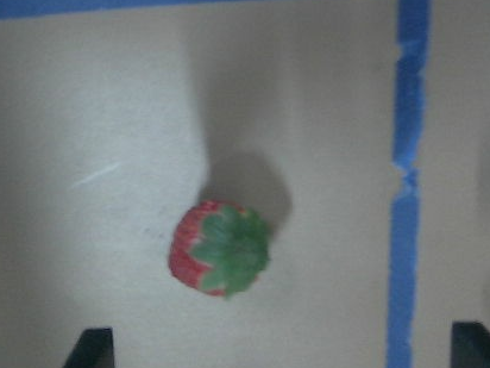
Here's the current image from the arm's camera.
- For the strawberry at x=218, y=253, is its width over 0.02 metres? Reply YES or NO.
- YES
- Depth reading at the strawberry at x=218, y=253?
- The strawberry at x=218, y=253 has a depth from the camera of 0.17 metres.
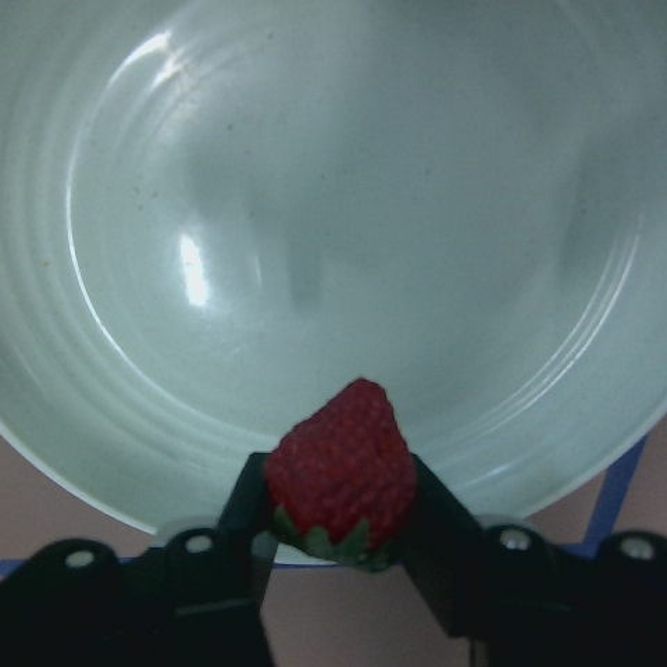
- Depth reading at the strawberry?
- The strawberry has a depth from the camera of 0.13 metres.
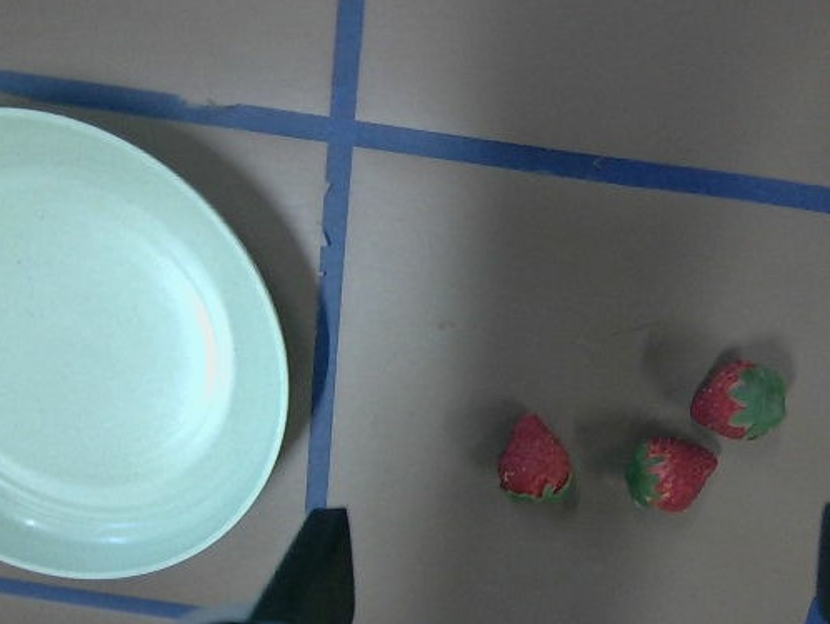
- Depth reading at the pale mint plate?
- The pale mint plate has a depth from the camera of 0.33 metres.
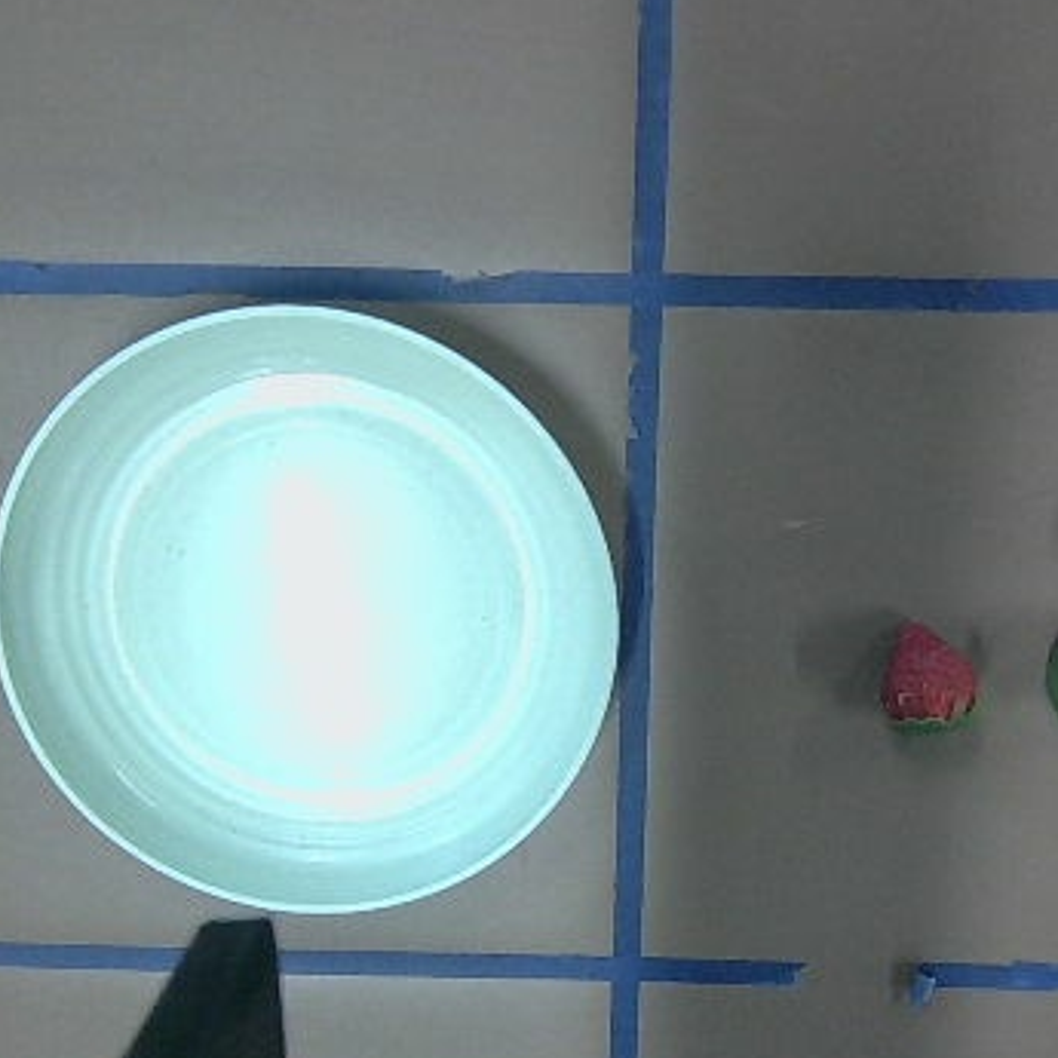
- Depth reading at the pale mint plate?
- The pale mint plate has a depth from the camera of 0.47 metres.
